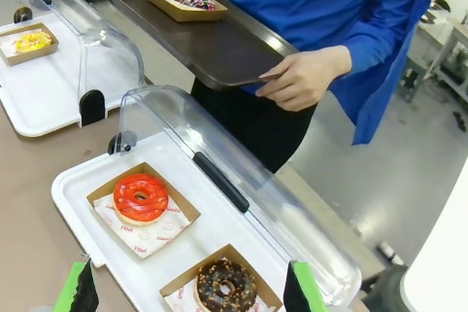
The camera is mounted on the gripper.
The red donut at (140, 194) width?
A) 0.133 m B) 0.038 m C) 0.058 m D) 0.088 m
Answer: D
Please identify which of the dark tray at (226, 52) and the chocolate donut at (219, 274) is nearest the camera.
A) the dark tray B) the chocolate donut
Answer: B
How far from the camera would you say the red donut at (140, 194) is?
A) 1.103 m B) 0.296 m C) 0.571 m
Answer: C
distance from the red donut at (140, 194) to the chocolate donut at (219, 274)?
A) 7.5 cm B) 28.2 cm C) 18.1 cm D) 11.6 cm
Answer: C
